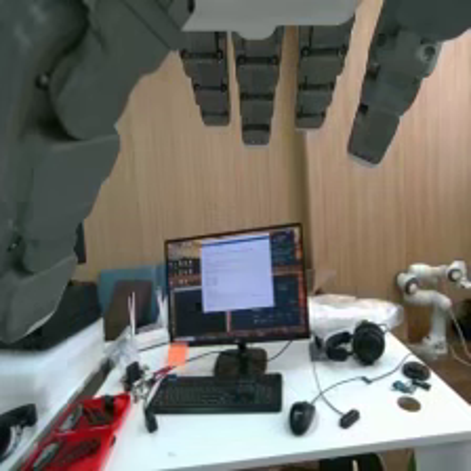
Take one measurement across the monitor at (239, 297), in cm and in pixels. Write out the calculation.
Actual size ≈ 52.7 cm
Edges: (169, 303), (305, 293)
Size in the image = sqrt((305 - 169)^2 + (303 - 293)^2) = 136 px
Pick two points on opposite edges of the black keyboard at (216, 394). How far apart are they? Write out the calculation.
Actual size ≈ 42.8 cm
Edges: (154, 396), (280, 393)
Size in the image = sqrt((280 - 154)^2 + (396 - 393)^2) = 126 px
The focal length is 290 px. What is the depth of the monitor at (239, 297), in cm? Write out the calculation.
Distance = focal length * actual size / size in the image = 290 * 52.7 / 136 = 112.4 cm
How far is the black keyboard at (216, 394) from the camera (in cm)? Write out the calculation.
Distance = focal length * actual size / size in the image = 290 * 42.8 / 126 = 98.5 cm
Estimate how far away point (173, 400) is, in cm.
95.4
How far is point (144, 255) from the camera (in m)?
2.763
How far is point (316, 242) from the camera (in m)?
2.553
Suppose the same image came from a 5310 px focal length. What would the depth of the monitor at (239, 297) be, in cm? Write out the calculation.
Distance = focal length * actual size / size in the image = 5310 * 52.7 / 136 = 2057.6 cm
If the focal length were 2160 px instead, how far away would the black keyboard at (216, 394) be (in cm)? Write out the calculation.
Distance = focal length * actual size / size in the image = 2160 * 42.8 / 126 = 733.7 cm
